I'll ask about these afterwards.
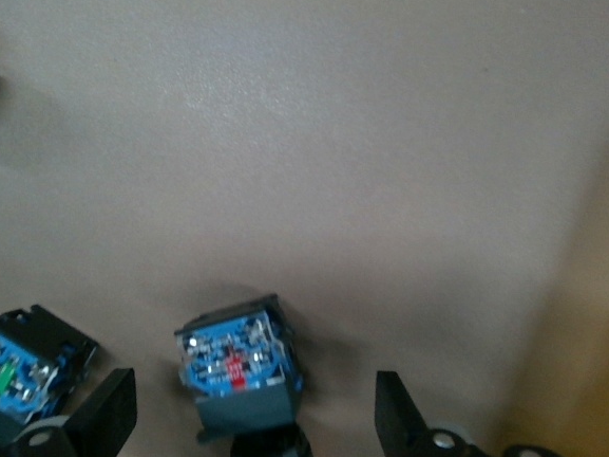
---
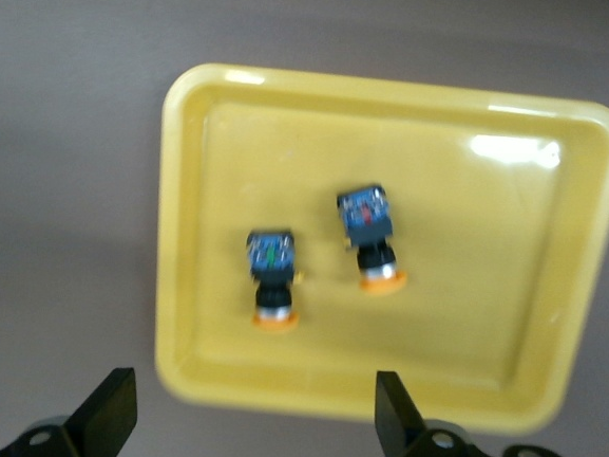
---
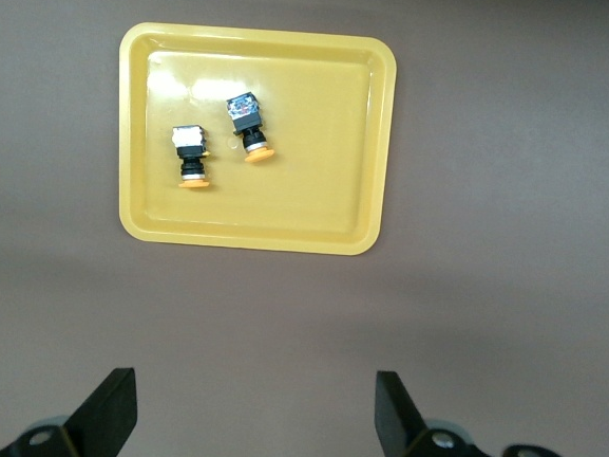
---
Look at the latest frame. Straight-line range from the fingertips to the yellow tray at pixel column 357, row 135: 0.421 m.
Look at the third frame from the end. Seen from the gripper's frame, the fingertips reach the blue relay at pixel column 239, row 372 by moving 0.005 m to the left, 0.017 m up and 0.028 m back.
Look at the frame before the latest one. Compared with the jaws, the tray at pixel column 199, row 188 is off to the left.
